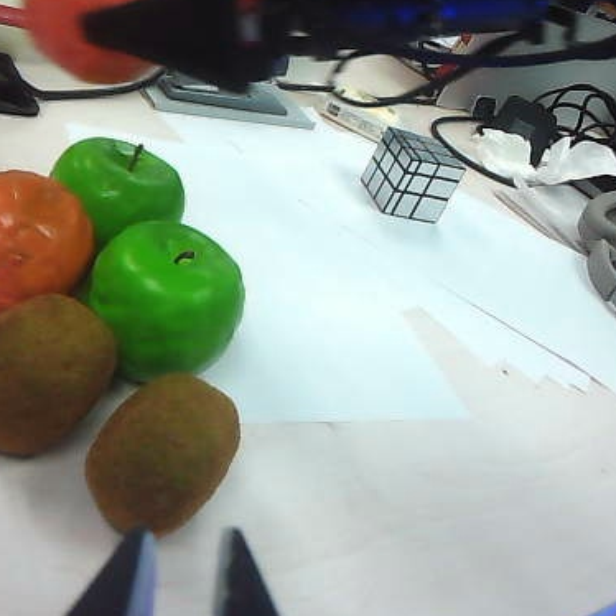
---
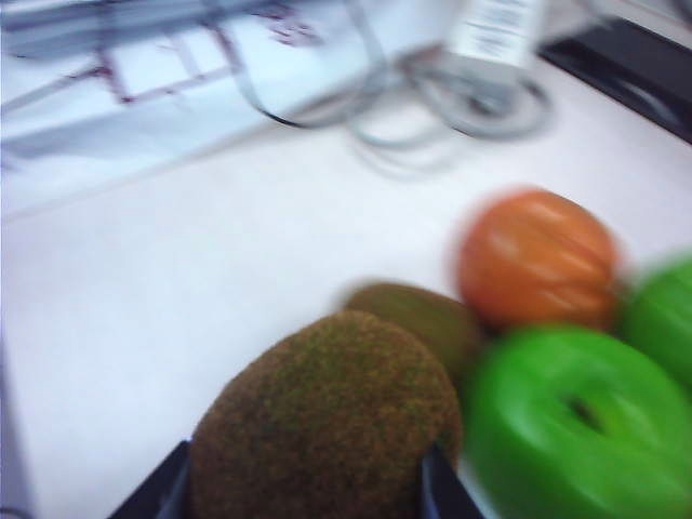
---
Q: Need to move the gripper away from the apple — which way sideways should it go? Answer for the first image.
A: right
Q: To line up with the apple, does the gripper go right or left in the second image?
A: right
